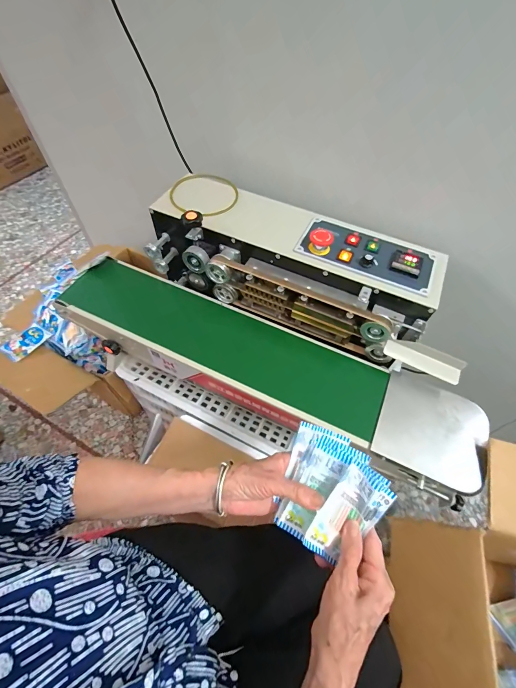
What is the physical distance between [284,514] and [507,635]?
0.57m

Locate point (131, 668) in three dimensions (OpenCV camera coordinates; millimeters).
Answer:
(-98, 251, 242)

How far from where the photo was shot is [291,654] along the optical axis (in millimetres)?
369

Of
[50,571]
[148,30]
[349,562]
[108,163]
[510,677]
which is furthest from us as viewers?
[108,163]

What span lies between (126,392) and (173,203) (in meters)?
0.47

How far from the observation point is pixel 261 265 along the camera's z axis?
1.852 feet

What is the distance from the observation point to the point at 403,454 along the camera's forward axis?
1.582 ft

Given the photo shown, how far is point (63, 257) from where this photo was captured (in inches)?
50.25

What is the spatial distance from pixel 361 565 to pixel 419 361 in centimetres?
33.5

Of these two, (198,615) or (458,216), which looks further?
(458,216)

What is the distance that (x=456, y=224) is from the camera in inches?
24.57

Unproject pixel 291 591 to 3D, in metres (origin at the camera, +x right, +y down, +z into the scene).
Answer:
(0.044, 0.326, 0.412)

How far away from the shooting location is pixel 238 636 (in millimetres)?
406

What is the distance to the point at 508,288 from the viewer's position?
661 millimetres

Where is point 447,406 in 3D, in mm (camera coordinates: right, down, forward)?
(322, 106, 531)

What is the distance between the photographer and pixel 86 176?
43.91 inches

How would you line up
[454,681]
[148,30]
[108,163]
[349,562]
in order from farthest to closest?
[108,163], [148,30], [454,681], [349,562]

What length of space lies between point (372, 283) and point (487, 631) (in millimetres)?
470

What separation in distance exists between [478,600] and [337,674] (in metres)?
0.25

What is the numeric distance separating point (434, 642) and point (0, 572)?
0.49 meters

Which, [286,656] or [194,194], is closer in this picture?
[286,656]

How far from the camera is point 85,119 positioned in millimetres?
865

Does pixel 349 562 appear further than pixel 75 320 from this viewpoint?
No
